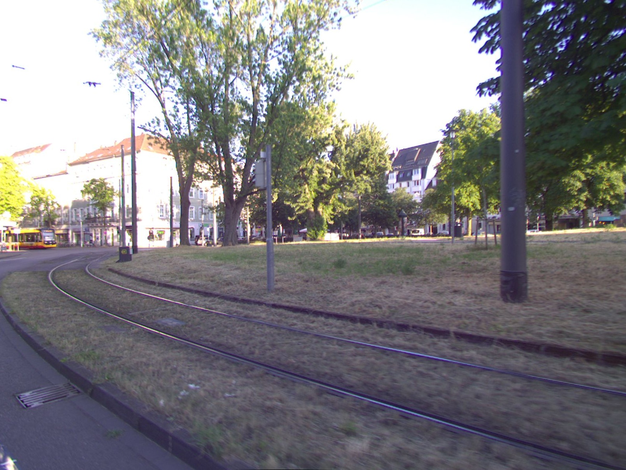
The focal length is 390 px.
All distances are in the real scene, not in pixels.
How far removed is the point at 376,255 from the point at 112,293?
9373 mm

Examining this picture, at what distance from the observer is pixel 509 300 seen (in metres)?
6.49

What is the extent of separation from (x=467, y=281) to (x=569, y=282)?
5.87ft

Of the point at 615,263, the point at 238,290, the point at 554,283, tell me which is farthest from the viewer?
the point at 615,263

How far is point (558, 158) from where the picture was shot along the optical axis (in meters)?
6.68

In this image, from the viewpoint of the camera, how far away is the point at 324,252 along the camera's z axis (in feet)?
60.1

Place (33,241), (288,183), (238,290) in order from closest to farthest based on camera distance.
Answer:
(238,290) < (288,183) < (33,241)

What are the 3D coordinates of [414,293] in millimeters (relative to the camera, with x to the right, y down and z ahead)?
(1890, 1060, 7450)

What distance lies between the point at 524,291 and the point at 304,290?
4066 millimetres

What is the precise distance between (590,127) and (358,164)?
145ft

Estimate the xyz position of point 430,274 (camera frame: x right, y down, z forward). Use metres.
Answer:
(2.87, 0.95, 9.84)

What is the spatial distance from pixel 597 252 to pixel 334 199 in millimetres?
41355

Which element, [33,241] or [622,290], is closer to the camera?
[622,290]

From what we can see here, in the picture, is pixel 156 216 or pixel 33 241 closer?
pixel 33 241

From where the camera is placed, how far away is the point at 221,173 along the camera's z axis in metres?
25.4

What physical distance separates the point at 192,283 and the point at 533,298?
25.4 feet

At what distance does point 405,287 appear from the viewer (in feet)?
25.9

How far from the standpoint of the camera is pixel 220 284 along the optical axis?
9.73 m

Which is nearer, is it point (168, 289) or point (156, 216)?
point (168, 289)

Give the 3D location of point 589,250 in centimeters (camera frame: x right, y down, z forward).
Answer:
(876, 46, 1308)

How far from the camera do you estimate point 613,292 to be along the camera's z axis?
6.89 meters

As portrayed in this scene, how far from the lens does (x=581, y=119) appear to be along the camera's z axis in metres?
7.30

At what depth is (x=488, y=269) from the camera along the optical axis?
33.8 feet
